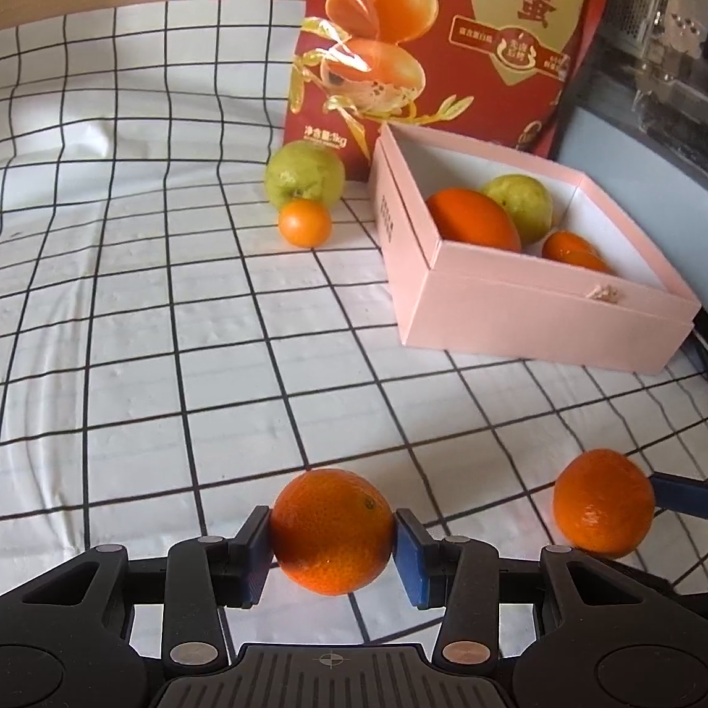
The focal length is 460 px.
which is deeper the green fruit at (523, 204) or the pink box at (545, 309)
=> The green fruit.
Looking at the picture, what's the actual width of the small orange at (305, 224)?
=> 3.4 cm.
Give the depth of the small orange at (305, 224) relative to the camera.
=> 27.6 cm.
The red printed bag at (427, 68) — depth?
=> 28.6 cm.
